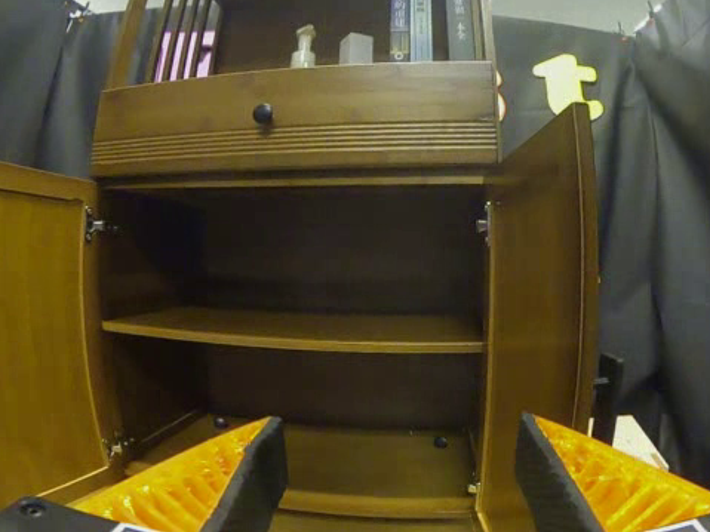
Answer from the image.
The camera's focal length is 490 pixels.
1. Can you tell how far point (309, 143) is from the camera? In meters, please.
0.555 meters
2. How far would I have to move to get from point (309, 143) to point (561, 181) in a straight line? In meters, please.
0.346 meters
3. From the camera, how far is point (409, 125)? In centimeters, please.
53.9 centimeters
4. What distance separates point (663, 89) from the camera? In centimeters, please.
105.4 centimeters
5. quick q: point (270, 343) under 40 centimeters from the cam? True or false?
False
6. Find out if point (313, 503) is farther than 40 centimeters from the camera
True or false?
True
